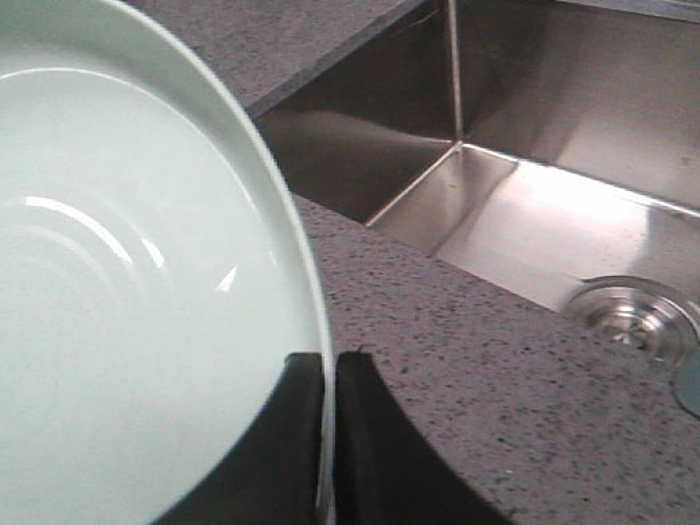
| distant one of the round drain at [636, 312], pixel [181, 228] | the round drain at [636, 312] |
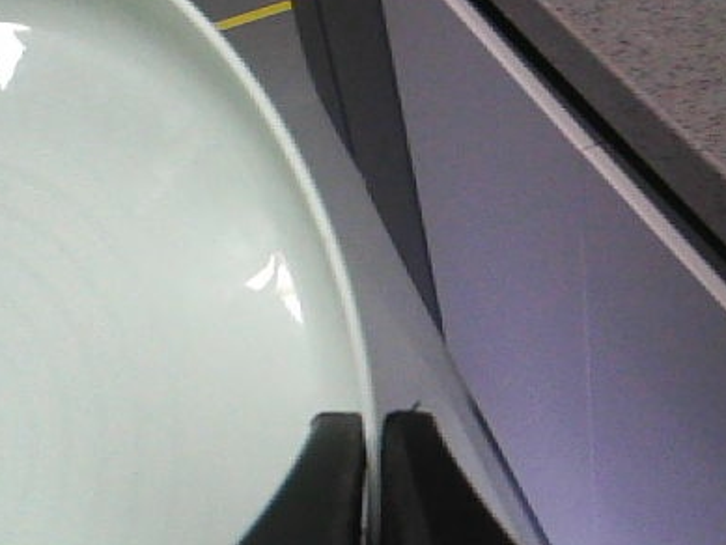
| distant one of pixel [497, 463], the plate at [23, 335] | pixel [497, 463] |
